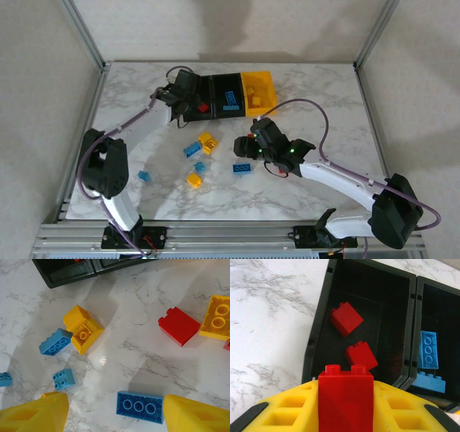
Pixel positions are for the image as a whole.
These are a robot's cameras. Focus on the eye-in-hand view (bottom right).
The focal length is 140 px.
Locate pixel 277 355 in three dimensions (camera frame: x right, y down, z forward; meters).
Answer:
(-0.101, 0.016, 0.211)

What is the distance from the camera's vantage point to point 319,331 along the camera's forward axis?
0.495ft

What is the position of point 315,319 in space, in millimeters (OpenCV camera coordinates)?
(-32, -27, 152)

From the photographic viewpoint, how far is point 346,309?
0.682 ft

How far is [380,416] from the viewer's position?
65mm

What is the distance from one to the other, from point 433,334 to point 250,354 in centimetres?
29.7

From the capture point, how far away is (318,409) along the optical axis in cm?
7.8

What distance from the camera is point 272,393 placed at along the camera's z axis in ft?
0.660

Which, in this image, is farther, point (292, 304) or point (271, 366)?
point (292, 304)

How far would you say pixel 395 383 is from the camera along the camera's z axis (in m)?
0.168

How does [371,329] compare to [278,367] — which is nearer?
[278,367]

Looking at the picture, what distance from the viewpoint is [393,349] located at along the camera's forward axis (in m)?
0.190

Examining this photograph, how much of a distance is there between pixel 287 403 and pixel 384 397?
1.96 inches

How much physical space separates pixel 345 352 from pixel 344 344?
0.016 meters

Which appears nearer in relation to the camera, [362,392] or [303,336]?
[362,392]

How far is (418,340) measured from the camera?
0.564ft

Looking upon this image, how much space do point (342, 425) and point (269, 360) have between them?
0.171m

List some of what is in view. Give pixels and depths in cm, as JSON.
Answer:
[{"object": "red lego", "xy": [345, 396], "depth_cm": 7.8}]
